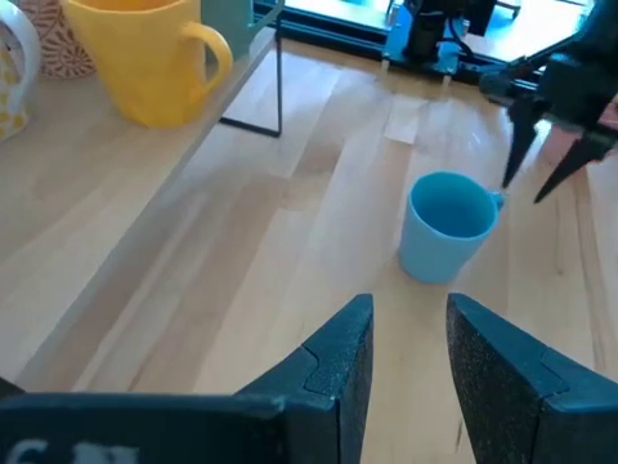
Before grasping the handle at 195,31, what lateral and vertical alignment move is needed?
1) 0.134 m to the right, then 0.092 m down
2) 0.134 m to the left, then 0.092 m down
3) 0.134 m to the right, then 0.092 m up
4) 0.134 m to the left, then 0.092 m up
4
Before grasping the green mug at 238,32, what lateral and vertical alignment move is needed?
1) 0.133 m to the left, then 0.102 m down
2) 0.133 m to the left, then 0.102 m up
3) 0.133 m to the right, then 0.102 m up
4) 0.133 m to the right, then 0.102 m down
2
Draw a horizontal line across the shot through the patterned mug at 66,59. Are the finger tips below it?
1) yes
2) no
1
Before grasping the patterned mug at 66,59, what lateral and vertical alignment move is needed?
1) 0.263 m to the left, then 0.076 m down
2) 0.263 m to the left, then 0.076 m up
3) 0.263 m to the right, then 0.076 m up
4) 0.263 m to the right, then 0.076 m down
2
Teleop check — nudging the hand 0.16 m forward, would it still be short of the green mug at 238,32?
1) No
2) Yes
2
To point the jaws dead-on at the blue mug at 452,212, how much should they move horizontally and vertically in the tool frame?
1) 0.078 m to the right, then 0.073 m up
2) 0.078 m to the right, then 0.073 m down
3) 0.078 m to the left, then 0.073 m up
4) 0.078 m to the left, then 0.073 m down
2
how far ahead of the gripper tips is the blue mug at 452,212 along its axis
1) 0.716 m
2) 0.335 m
2
